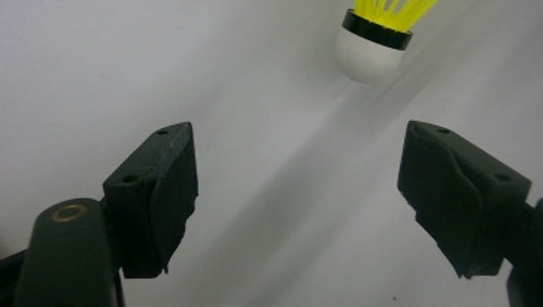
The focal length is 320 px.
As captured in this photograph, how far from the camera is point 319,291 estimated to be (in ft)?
0.476

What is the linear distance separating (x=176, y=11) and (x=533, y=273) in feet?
0.575

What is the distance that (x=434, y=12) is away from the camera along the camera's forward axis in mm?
169

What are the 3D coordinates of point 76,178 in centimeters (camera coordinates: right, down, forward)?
(-9.2, 1.2, 15.3)

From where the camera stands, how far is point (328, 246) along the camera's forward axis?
0.487ft

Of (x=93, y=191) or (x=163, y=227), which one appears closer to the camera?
(x=163, y=227)

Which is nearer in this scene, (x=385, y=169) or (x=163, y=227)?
(x=163, y=227)

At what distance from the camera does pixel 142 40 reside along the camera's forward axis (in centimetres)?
16.5

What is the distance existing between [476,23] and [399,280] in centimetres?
13.8

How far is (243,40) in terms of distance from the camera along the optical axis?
0.165 m

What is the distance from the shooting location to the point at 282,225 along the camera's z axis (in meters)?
0.150

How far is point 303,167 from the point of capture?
0.155m

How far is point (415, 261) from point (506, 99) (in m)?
0.094

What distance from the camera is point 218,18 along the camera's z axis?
16.7cm

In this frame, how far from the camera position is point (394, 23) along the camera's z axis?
0.388 feet

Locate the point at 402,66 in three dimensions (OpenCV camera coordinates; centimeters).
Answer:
(6.6, -4.4, 16.4)

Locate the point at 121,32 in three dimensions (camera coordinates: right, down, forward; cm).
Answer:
(-7.6, -6.2, 16.6)

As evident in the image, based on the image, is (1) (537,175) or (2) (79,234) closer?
(2) (79,234)

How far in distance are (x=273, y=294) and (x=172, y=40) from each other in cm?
13.3

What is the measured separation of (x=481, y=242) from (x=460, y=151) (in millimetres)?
23

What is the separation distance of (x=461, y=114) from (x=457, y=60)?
0.029 meters
